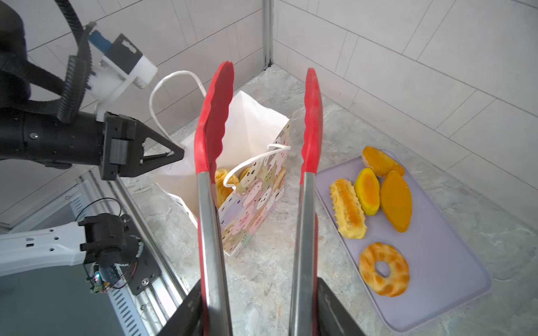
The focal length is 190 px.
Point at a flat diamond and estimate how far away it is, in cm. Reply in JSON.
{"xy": [396, 200], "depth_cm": 46.2}
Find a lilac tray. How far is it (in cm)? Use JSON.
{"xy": [436, 262], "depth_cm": 44.1}
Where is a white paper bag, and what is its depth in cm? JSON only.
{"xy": [255, 192], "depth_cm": 32.2}
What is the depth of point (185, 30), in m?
0.55
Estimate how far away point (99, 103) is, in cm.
22.4
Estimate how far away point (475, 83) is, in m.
0.41
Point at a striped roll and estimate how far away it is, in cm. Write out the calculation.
Position in the image: (347, 208)
Edges: (334, 212), (360, 206)
Apparent size = √((360 - 334)² + (212 - 206)²) = 27 px
Physical size ≈ 6.6 cm
Depth = focal length · physical size / apparent size = 190 · 6.6 / 27 = 46.4 cm
